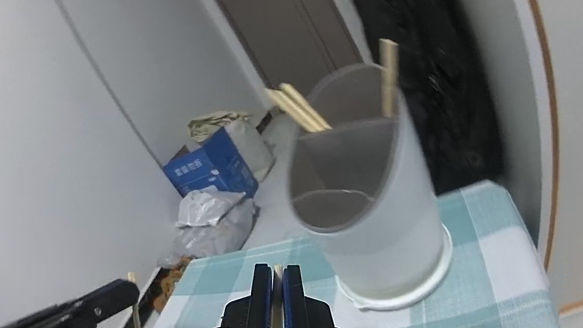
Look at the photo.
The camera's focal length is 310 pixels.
Prompt: How wide is the translucent plastic utensil holder, so I know how far to open the claw? Give it in cm. Use a full sentence.
Response: To fit around the translucent plastic utensil holder, the fingers should spread 10.8 cm.

Prompt: So how far away from us is the translucent plastic utensil holder in this picture? Give it in cm. Use a full sentence.
Response: The estimated depth of the translucent plastic utensil holder from the camera is 19.2 cm.

Prompt: Depth of the blue box from the viewer? Give it in cm. Tell me briefly.
Response: The camera depth at the blue box is 139.6 cm.

Prompt: Please report the distance between the lens and the wooden chopstick at [388, 46]. Give it in cm. Use a full sentence.
Response: The wooden chopstick at [388, 46] has a depth from the camera of 17.8 cm.

